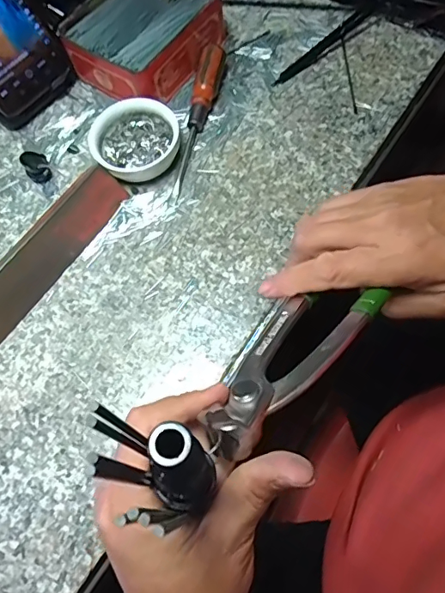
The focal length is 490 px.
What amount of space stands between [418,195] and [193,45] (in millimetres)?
269

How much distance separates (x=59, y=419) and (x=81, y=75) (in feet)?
1.032

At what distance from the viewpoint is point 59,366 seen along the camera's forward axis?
1.150 ft

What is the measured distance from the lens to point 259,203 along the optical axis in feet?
1.281

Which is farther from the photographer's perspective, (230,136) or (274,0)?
(274,0)

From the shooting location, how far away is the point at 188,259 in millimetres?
376

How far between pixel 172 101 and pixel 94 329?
22.3 cm

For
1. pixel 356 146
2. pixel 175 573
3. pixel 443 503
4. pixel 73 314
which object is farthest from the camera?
pixel 356 146

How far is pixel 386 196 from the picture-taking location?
27.4 cm

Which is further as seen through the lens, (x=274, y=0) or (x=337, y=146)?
(x=274, y=0)

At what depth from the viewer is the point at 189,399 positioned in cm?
21.4

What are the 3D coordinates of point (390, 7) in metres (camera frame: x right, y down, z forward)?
(0.162, -0.280, 0.468)

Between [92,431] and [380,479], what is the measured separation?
22.1cm

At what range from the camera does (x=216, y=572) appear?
19.7 centimetres

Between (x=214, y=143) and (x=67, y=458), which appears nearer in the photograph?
(x=67, y=458)

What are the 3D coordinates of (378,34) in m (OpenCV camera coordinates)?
(0.146, -0.246, 0.454)

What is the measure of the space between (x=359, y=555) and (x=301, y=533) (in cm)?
18.6

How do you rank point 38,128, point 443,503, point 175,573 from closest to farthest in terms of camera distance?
point 175,573
point 443,503
point 38,128

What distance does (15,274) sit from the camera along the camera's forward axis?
36.8 cm

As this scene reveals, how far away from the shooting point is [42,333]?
14.25 inches

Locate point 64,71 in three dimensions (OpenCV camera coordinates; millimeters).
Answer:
(-142, -203, 438)

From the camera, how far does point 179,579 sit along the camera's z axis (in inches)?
7.66

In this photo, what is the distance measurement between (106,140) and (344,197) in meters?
0.224
